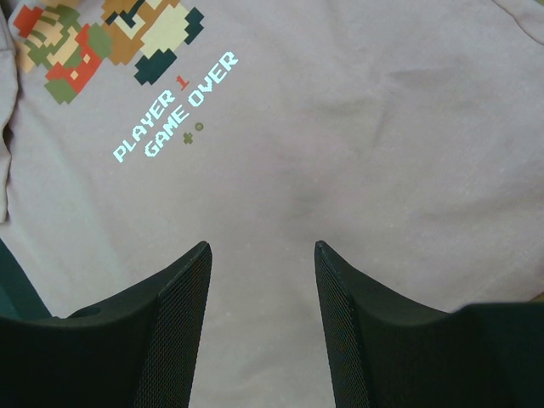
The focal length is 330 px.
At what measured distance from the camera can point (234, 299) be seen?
0.913 feet

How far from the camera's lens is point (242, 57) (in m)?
0.28

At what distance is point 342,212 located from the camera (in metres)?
0.26

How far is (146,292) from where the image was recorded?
0.09m

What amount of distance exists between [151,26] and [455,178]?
28.9cm

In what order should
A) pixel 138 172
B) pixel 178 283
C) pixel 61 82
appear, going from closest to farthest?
pixel 178 283, pixel 138 172, pixel 61 82

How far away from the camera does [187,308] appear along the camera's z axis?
110mm

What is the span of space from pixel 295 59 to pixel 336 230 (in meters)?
0.14

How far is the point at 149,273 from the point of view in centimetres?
29.7

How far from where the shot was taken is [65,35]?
1.062 feet

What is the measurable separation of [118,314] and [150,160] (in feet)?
0.81

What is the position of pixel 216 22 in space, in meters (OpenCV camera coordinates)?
(-0.050, -0.159, 0.286)

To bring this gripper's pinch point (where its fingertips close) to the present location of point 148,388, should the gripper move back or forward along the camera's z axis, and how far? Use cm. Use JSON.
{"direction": "back", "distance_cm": 7.1}

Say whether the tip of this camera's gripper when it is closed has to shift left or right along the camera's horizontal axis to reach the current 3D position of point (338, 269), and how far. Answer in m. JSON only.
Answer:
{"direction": "right", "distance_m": 0.027}

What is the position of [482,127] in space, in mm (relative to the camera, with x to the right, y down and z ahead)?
(149, -57, 237)

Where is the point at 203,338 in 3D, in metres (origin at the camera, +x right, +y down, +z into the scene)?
(-0.061, 0.114, 0.284)

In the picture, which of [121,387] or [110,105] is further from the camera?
[110,105]

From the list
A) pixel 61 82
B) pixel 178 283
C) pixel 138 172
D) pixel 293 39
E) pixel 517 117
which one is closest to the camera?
pixel 178 283

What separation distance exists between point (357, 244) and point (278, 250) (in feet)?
0.20

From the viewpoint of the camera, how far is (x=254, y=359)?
0.27 meters

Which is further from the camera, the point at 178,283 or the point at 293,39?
the point at 293,39

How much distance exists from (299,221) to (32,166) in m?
0.28

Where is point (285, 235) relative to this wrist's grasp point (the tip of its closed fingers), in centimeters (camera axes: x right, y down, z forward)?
(1.5, 0.4, 12.0)

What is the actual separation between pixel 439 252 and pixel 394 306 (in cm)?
18.9

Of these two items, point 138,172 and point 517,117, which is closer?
point 517,117

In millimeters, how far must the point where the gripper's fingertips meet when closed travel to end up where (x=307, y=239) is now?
120

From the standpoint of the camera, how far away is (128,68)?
1.003 ft
